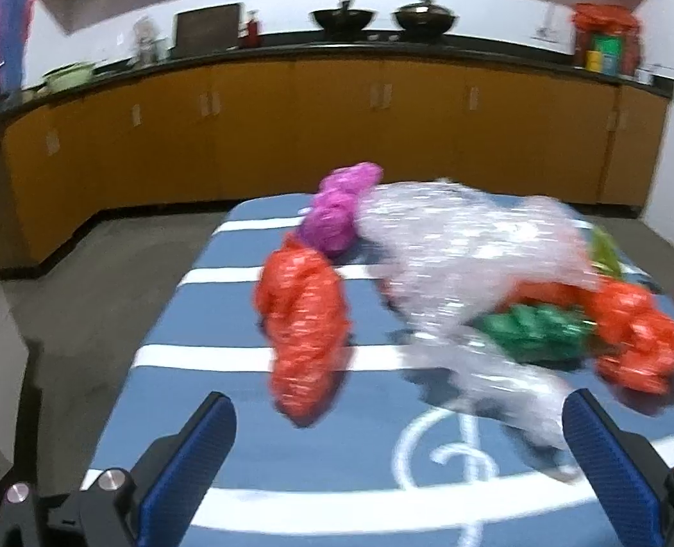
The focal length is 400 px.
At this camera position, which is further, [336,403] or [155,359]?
[155,359]

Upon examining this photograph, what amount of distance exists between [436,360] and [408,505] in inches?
3.87

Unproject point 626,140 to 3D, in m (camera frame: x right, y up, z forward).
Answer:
(1.435, 0.709, 1.523)

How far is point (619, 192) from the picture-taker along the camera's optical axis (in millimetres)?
1678

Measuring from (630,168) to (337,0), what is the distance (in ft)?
6.000

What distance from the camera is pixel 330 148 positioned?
171.0cm

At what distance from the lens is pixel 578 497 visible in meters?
0.173

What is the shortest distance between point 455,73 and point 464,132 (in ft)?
0.900

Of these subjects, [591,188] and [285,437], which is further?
[591,188]

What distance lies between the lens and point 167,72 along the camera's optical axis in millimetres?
1539

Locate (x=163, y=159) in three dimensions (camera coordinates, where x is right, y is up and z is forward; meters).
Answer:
(-0.870, 0.555, 1.761)

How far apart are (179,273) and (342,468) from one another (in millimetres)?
1399

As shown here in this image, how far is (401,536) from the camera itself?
174mm

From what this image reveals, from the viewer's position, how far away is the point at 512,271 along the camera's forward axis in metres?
0.254

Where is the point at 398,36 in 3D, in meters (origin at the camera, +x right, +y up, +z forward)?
(0.254, 1.158, 1.656)

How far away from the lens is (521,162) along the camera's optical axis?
5.475ft

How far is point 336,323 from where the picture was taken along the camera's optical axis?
0.285m

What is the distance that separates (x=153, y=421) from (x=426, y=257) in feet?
0.757

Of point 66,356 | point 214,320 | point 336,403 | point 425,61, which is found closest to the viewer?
point 336,403

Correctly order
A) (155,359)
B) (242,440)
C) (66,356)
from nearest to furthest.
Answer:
1. (242,440)
2. (155,359)
3. (66,356)

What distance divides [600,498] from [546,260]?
8.29 inches

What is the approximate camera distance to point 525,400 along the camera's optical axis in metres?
0.211
